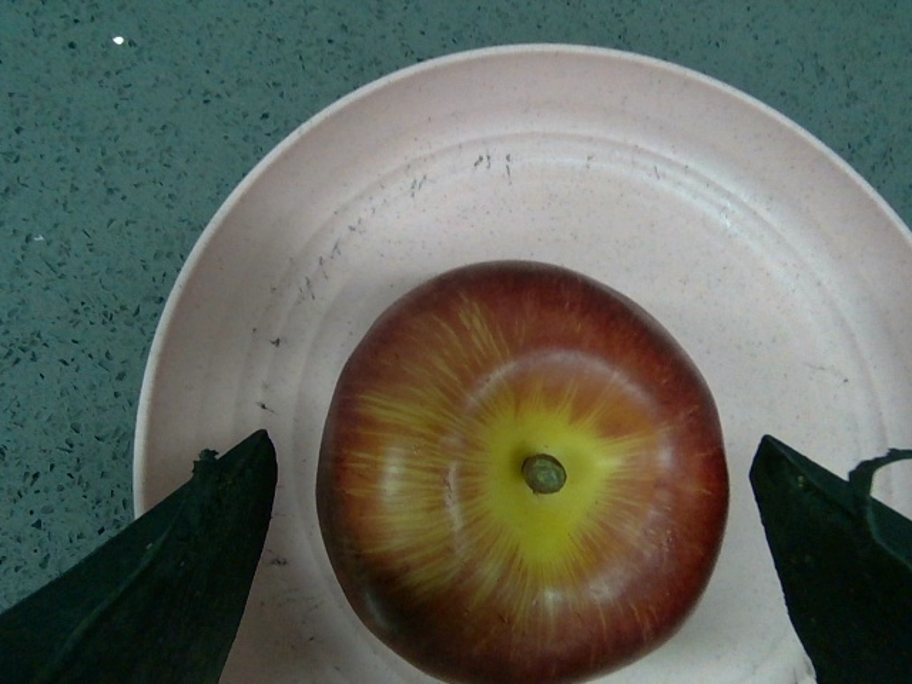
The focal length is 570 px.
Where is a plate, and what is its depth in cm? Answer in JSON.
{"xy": [619, 167], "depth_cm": 18.0}
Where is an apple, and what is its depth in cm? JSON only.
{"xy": [523, 476], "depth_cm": 8.9}
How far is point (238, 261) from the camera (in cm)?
14.5
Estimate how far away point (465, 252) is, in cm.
17.1
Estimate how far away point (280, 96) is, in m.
0.186
